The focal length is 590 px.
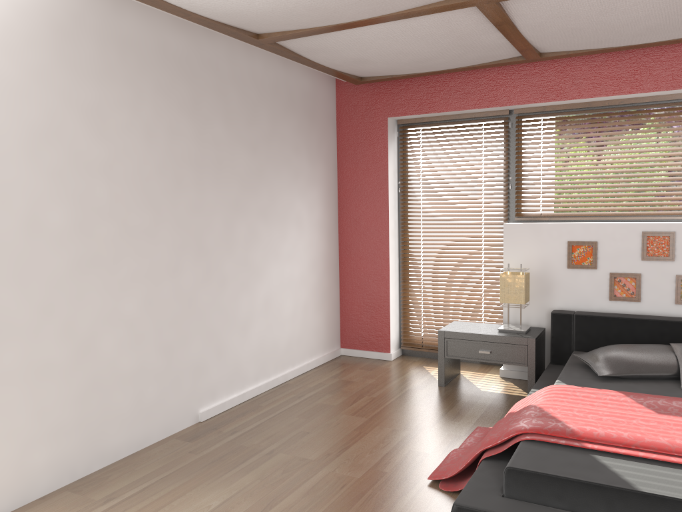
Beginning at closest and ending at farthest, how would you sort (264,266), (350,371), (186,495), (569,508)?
(569,508)
(186,495)
(264,266)
(350,371)

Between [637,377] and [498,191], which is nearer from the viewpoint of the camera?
[637,377]

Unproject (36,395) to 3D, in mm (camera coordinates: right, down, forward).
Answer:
(-1428, 656, 2775)

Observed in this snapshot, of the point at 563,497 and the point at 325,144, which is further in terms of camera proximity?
the point at 325,144

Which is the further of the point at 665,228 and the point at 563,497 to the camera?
the point at 665,228

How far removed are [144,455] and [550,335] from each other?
9.69 feet

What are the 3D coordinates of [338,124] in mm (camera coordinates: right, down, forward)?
(-21, -1170, 5254)

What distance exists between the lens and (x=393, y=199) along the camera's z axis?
5183mm

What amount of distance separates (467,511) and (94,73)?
269 centimetres

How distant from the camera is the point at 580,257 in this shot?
14.1ft

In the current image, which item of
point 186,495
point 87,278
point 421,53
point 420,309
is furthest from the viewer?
point 420,309

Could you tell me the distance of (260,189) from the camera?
4.29 meters

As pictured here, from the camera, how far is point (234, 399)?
4.04m

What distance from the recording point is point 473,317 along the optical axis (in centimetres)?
505

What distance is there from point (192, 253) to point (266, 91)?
4.61ft

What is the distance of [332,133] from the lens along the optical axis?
5.20 meters

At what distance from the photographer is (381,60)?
3.95 m

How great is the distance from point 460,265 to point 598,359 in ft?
5.30

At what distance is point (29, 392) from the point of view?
9.00ft

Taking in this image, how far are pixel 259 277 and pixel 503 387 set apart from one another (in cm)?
197

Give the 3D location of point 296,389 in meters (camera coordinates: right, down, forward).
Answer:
(-0.33, 0.99, 4.40)

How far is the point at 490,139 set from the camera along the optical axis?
487cm

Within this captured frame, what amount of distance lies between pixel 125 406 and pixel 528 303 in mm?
2933
